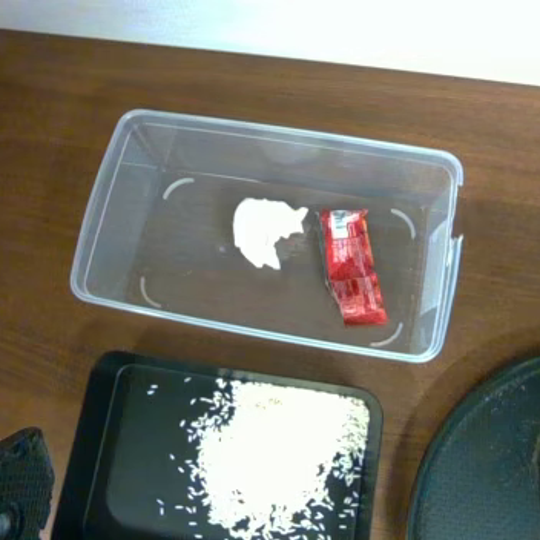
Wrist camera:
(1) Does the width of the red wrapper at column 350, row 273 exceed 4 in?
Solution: no
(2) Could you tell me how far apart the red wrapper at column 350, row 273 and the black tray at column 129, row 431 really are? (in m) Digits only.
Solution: 0.265
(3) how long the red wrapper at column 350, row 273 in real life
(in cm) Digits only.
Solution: 11.7
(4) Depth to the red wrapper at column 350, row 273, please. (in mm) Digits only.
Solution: 499
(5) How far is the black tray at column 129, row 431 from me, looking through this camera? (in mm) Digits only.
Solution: 481
